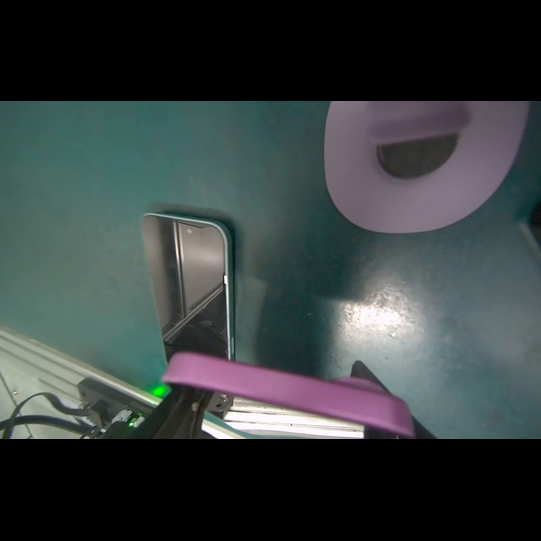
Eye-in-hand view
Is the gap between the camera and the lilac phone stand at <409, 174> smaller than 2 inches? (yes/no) No
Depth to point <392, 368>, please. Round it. 5 inches
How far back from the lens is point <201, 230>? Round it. 5 inches
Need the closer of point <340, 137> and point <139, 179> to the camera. Point <340, 137>
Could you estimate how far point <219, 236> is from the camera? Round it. 5 inches
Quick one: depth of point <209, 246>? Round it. 5 inches
